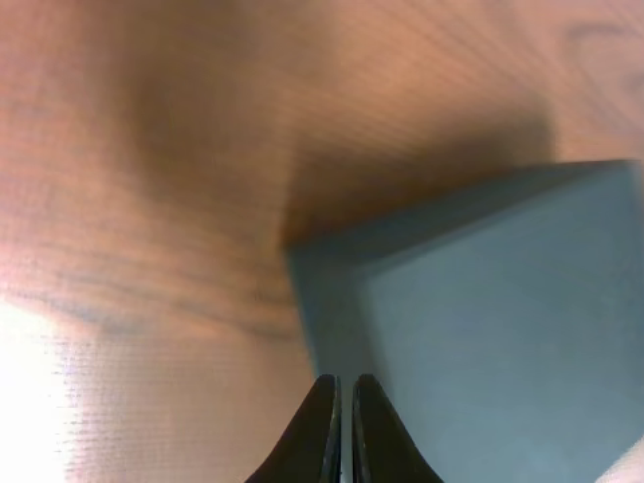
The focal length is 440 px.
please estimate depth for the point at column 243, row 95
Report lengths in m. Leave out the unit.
0.218

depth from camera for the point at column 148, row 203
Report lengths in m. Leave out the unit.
0.204

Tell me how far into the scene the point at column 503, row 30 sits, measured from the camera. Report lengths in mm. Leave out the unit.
296

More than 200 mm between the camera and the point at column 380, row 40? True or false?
True

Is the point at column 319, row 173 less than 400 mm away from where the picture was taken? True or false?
True

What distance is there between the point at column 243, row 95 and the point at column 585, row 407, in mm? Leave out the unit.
247

